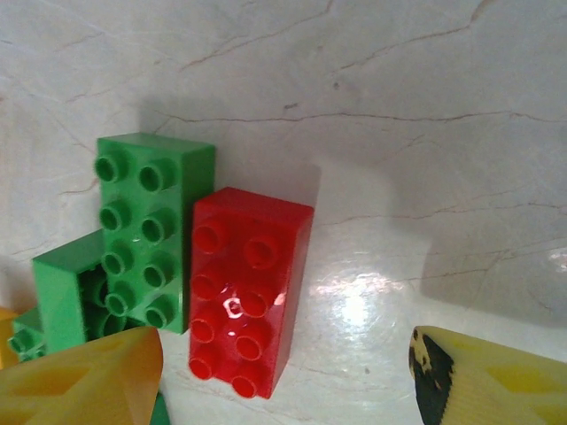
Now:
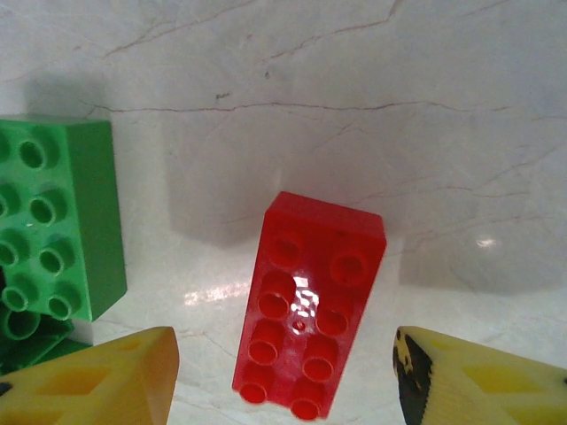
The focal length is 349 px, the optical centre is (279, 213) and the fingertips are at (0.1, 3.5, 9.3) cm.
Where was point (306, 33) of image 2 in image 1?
[379, 42]
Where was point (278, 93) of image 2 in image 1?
[347, 103]
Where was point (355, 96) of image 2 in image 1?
[429, 107]
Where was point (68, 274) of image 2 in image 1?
[167, 289]
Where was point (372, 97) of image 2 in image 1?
[447, 108]
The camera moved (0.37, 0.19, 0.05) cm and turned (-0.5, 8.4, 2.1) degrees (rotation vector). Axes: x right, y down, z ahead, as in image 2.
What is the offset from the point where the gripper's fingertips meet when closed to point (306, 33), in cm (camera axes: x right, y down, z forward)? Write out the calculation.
Same point in image 1: (379, 42)
Lens distortion: small
Without the rotation = (379, 42) rotated by (0.5, -8.4, -2.1) degrees = (320, 41)
Disparity in x = 320 - 306 = 14 px
Pixels from centre = 320 - 279 = 41 px
Depth = (focal length * move right - pixels from centre * move ahead) / disparity = (349 * 0.37 - 41 * 0.05) / 14 = (129.13 - 2.05) / 14 = 127.08 / 14 = 9.1 cm
Right of the camera = (x - centre x) * depth / focal length = (306 - 279) * 9.1 / 349 = 0.7 cm
Down from the camera = (y - centre y) * depth / focal length = (33 - 213) * 9.1 / 349 = -4.7 cm
From the fingertips = (right, down, depth) - fingertips = (0.7, -4.7, 9.1) - (0.1, 3.5, 9.3) = (0.6, -8.2, -0.2) cm
Is that point where the fingertips would close? no
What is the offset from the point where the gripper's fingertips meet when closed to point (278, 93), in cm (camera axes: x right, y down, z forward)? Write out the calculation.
Same point in image 1: (347, 103)
Lens distortion: small
Without the rotation = (347, 103) rotated by (0.5, -8.4, -2.1) degrees = (291, 100)
Disparity in x = 291 - 278 = 13 px
Pixels from centre = 291 - 279 = 12 px
Depth = (focal length * move right - pixels from centre * move ahead) / disparity = (349 * 0.37 - 12 * 0.05) / 13 = (129.13 - 0.6) / 13 = 128.53 / 13 = 9.9 cm
Right of the camera = (x - centre x) * depth / focal length = (278 - 279) * 9.9 / 349 = 0.0 cm
Down from the camera = (y - centre y) * depth / focal length = (93 - 213) * 9.9 / 349 = -3.4 cm
From the fingertips = (right, down, depth) - fingertips = (0.0, -3.4, 9.9) - (0.1, 3.5, 9.3) = (-0.1, -6.9, 0.6) cm
Is that point where the fingertips would close? no
